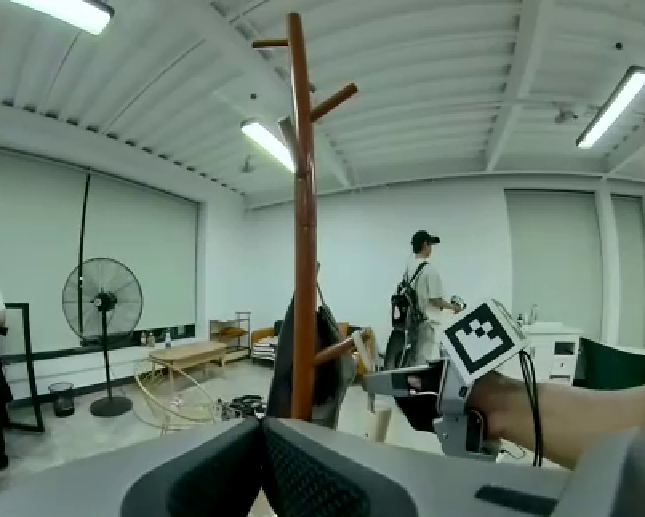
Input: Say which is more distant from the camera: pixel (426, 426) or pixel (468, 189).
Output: pixel (468, 189)
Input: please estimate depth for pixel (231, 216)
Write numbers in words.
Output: five hundred fifty centimetres
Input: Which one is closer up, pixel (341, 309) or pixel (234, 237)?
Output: pixel (341, 309)
